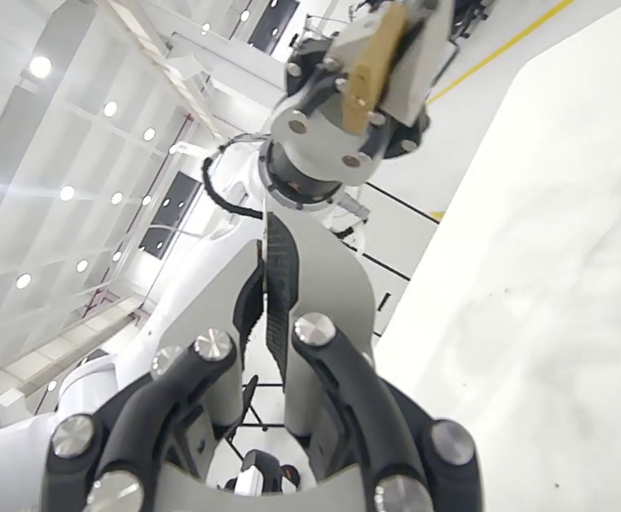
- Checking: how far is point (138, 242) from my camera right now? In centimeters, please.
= 590.1
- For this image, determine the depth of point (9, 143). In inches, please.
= 125.1
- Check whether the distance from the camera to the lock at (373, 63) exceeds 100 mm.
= Yes.
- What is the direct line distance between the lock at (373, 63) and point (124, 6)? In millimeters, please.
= 4157
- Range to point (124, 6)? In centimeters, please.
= 321.8
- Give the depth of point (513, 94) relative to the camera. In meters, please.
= 0.594
